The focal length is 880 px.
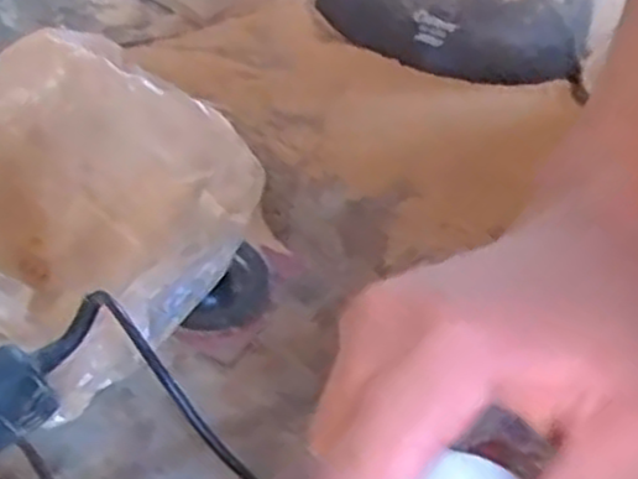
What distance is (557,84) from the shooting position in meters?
0.774

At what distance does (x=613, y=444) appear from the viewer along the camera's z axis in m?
0.232

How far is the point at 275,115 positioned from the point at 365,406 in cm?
51.0

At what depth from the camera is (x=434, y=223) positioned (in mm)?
661

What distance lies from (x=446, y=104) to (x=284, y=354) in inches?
10.97

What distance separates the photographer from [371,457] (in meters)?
0.225

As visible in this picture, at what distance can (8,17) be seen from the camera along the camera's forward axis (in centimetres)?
78.2

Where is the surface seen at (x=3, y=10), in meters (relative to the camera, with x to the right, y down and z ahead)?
(-0.288, -0.209, 0.786)

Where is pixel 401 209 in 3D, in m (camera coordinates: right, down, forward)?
(0.060, -0.022, 0.662)

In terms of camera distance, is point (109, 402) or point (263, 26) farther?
point (263, 26)

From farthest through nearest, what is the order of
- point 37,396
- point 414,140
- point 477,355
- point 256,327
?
point 414,140 > point 256,327 > point 37,396 > point 477,355

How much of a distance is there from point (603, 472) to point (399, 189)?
458mm

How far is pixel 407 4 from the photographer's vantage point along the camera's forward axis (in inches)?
31.44

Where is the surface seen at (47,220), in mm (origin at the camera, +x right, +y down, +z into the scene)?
(-186, -13, 590)

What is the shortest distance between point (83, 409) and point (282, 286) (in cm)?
16.6

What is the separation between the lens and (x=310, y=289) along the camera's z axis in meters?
0.617

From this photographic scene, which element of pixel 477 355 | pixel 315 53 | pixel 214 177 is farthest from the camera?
pixel 315 53

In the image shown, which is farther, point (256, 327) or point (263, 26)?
point (263, 26)

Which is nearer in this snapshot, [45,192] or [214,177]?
[214,177]

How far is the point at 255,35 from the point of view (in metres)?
0.804

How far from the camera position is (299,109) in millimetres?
734

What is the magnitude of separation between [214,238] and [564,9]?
431mm

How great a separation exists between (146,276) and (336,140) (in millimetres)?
235
